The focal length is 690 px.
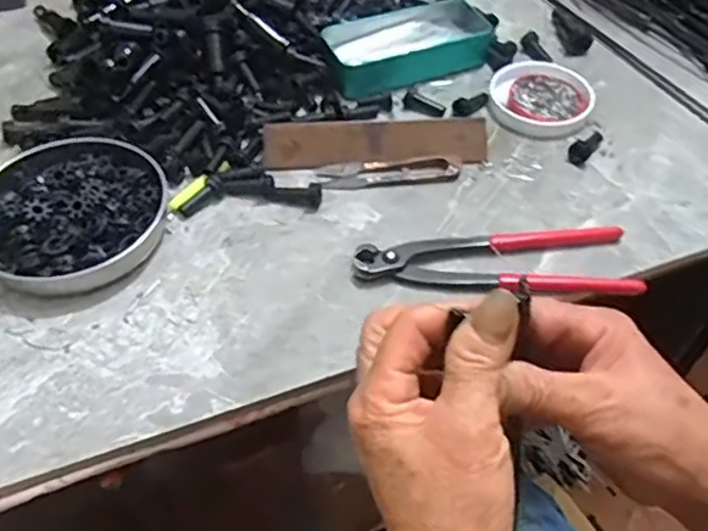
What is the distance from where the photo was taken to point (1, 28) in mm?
700

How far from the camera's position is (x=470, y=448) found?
0.258 metres

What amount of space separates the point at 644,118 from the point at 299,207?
331 mm

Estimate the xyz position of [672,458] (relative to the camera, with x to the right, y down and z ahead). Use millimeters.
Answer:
(133, 81, 288)

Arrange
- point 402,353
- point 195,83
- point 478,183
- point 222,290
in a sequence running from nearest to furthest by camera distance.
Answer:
point 402,353, point 222,290, point 478,183, point 195,83

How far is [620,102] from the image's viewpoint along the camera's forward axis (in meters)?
0.635

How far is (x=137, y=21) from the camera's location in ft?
2.086

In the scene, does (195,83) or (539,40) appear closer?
(195,83)

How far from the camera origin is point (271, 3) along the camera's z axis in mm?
650

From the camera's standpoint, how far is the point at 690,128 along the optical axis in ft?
2.025

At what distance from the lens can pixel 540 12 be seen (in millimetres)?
735

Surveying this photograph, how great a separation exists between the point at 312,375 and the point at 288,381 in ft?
0.054

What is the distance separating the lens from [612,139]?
0.597 meters

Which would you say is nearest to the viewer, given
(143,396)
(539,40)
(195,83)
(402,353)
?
(402,353)

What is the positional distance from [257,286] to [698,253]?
33.2cm

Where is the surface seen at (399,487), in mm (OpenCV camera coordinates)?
(17, 85, 263)

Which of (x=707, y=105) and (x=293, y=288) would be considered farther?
(x=707, y=105)

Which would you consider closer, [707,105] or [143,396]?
[143,396]

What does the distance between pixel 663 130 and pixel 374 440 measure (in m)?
0.471

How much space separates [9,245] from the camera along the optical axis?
49.2 cm

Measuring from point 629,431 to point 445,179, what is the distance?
0.308m

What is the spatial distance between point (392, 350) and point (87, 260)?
0.901 ft

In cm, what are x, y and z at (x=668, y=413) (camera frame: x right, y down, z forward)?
(13.3, 6.3, 29.2)
